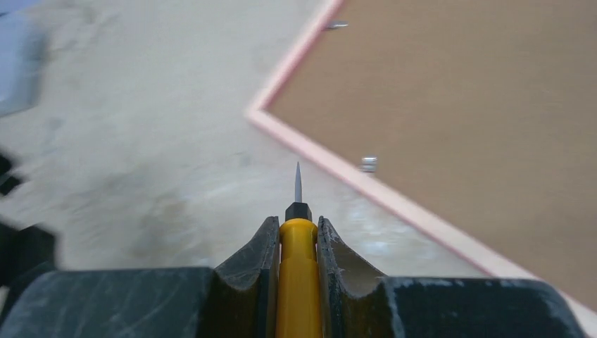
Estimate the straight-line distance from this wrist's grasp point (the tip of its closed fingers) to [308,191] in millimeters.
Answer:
131

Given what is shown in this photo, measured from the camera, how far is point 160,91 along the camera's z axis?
1.188ft

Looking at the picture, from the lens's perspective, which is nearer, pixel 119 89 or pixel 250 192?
pixel 250 192

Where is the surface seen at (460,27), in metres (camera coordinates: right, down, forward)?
(0.140, -0.132, 0.273)

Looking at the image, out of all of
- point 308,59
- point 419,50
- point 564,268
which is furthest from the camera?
point 308,59

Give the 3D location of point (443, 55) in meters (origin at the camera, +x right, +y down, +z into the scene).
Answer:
(0.124, -0.104, 0.270)

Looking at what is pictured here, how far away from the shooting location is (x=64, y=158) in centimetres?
38.4

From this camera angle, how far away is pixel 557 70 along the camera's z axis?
0.784ft

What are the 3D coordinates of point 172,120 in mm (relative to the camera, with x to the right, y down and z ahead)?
(-149, -60, 346)

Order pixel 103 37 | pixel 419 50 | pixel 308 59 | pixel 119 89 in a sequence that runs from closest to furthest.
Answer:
pixel 419 50 → pixel 308 59 → pixel 119 89 → pixel 103 37

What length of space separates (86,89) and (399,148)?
0.408 meters

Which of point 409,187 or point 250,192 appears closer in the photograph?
point 409,187

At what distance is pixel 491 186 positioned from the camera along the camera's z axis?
22.6 cm

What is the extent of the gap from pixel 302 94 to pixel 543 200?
0.216 m

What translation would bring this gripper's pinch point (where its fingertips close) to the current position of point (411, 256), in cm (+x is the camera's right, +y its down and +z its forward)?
(8.6, 4.0, 9.2)

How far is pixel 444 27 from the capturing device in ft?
0.910

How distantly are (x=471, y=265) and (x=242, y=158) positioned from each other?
22.0 cm

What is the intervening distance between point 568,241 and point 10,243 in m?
0.396

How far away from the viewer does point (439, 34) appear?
27.7 centimetres

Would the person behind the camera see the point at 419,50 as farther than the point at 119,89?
No

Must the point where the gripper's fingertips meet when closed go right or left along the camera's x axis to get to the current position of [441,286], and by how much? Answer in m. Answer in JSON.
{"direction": "right", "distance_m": 0.017}

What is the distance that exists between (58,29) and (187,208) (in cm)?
38.6

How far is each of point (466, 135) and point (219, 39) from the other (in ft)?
0.933

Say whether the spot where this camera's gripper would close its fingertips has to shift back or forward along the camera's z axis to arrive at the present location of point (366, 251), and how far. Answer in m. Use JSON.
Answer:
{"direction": "forward", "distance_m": 0.103}

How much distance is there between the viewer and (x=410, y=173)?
0.248 metres

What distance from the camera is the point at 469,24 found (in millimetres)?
271

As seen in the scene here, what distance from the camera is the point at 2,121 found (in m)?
0.441
